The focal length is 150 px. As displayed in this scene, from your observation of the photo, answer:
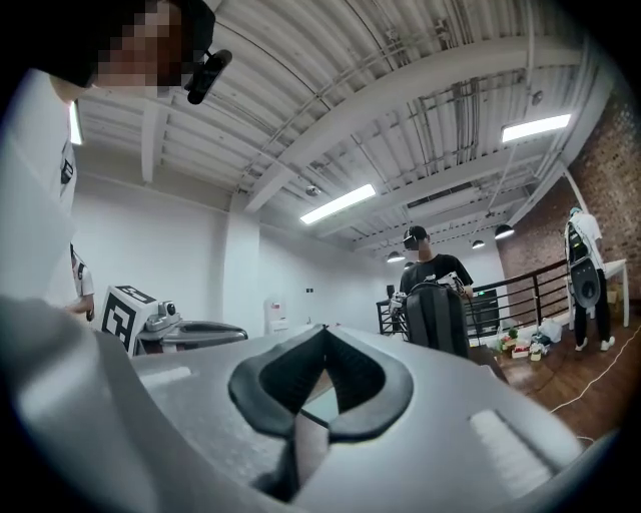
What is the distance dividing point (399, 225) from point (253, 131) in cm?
423.4

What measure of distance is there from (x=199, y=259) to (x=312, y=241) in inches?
97.36

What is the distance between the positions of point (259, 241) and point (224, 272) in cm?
93.8

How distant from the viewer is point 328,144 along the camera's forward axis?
1.373 metres

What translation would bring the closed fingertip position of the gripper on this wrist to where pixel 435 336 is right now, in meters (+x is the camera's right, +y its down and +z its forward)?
(0.499, 0.312, 0.443)

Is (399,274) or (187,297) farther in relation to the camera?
(399,274)

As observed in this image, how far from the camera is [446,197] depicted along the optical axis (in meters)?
2.417

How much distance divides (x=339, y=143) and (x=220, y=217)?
215.0 cm

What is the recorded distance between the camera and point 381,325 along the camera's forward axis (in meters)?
2.813

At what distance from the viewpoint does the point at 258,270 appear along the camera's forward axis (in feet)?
8.507

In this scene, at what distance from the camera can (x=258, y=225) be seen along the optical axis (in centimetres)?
252.8

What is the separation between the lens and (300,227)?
137.67 inches

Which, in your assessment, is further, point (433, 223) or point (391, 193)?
point (433, 223)

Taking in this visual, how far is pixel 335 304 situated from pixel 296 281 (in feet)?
4.407

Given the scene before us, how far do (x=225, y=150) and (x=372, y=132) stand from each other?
1.899 metres

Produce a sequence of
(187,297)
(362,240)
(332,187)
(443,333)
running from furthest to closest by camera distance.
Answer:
(362,240), (332,187), (187,297), (443,333)

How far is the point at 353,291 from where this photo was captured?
4624 millimetres

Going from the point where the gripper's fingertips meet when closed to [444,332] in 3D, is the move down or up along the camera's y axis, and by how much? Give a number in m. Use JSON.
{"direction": "down", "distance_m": 0.287}

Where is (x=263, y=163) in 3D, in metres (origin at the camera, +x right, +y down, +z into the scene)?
(-0.878, -1.301, 1.913)

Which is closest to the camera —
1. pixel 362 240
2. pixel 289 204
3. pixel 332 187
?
pixel 332 187

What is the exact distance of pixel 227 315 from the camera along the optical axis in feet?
5.957

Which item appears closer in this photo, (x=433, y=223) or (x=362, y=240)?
(x=433, y=223)

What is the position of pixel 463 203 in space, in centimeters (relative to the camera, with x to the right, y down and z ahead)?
(353.4, -130.3, 301.9)

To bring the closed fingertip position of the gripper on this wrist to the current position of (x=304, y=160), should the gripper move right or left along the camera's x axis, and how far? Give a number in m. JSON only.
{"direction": "left", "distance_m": 0.222}

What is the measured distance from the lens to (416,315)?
0.624m

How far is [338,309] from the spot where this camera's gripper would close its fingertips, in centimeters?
410.4

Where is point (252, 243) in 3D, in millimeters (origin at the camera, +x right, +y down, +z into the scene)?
(-1192, -177, 2372)
